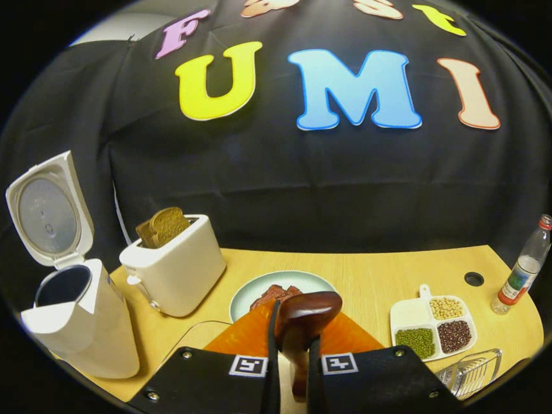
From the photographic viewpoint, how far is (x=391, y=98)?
41.8cm

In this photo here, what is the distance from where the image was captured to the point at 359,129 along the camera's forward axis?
1.544 ft

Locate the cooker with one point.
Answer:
(75, 323)

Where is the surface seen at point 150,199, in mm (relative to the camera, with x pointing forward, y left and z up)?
(697, 488, 35)

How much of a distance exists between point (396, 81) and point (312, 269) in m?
0.62

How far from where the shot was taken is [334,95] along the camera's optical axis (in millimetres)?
462

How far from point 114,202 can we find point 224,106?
2.072 ft

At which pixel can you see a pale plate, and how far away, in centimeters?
(258, 289), 40.5 centimeters

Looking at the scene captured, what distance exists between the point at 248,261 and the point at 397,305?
389mm

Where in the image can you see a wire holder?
[470,372]

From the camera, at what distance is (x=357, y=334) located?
0.07m

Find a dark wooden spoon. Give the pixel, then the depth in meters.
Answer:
(308, 307), 0.070 meters

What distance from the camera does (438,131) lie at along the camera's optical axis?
397mm

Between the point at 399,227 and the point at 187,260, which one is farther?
the point at 399,227

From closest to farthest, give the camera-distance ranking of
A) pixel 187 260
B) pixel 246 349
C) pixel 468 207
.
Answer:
1. pixel 246 349
2. pixel 187 260
3. pixel 468 207

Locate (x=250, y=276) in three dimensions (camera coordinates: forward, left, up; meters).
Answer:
(0.470, 0.063, -0.190)

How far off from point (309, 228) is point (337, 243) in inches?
3.81

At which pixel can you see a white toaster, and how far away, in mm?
(178, 268), 328 mm

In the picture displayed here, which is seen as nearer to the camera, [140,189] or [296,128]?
[296,128]

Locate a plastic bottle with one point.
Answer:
(524, 268)

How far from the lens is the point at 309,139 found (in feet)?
1.69

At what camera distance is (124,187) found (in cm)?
69.5

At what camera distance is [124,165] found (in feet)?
2.20
